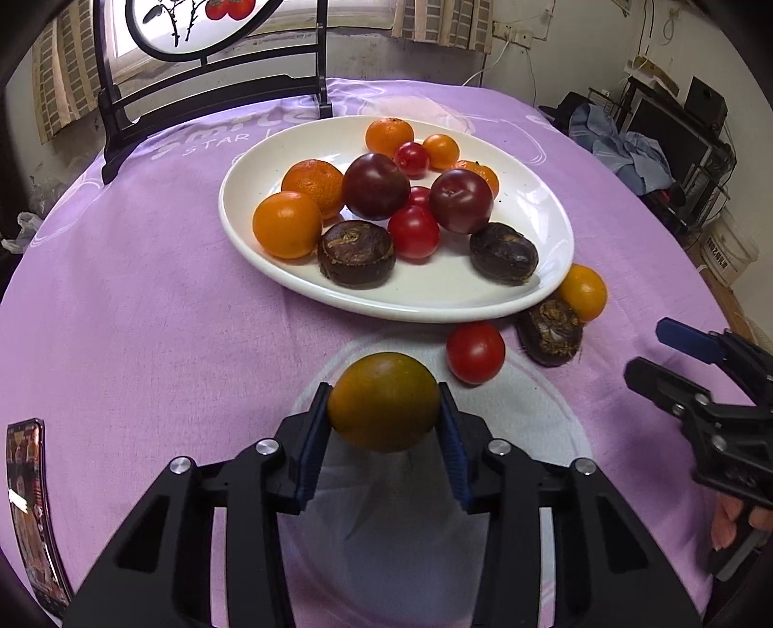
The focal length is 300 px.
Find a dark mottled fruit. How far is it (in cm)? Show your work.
Location: (355, 253)
Edge pixels: (317, 253), (394, 253)
Size in the image = 394 - 317 = 77 px
Physical size ~ 4.0 cm
Distance from the camera = focal length * physical size / size in the image = 300 * 4.0 / 77 = 15.6 cm
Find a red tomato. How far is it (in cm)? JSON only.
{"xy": [476, 345], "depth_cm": 12.7}
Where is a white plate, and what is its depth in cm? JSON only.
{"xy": [444, 289], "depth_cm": 16.6}
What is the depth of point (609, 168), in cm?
67.4
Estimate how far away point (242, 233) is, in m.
0.14
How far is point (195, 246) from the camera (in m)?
0.18
